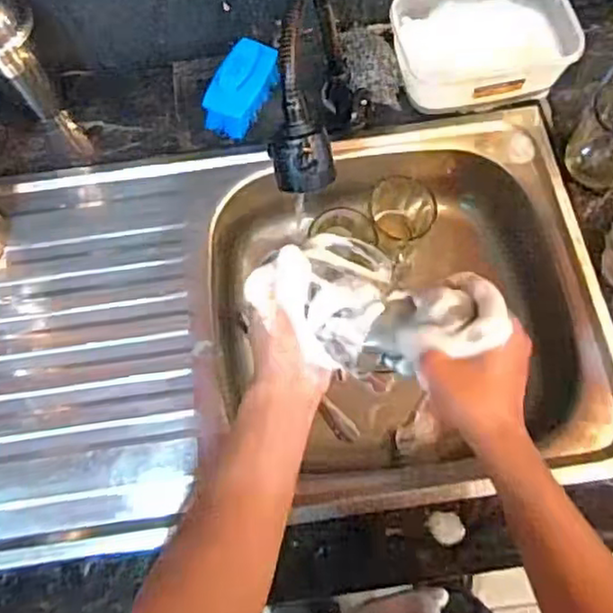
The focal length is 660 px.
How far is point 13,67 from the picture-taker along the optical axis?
68.2cm

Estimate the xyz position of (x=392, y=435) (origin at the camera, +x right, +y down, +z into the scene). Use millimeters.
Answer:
(97, 139, 791)

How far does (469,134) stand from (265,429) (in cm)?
42.5

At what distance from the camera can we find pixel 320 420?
2.579ft

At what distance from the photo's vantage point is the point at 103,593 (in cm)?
63.2

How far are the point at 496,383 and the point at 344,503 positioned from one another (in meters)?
0.224

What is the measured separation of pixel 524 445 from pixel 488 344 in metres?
0.072

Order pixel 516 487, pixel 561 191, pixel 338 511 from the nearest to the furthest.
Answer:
pixel 516 487 < pixel 338 511 < pixel 561 191

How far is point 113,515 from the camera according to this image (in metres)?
0.667

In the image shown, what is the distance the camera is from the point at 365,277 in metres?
0.552

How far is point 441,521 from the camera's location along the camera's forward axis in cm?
64.6

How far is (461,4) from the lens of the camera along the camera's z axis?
753 mm

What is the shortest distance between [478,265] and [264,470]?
0.478 meters

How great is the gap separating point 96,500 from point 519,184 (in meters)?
0.542

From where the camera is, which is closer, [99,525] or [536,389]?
[99,525]

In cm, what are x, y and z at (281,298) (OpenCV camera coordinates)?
(-2.0, -0.9, 54.3)

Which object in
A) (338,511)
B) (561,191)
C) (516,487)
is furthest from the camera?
(561,191)

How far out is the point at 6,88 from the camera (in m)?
0.734

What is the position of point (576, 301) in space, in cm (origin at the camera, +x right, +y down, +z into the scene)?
(27.7, -0.9, 69.3)

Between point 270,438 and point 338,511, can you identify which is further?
point 338,511

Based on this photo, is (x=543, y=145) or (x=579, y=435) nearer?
(x=579, y=435)

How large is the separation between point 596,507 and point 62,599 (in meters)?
0.474

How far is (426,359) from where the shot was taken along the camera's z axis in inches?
20.20
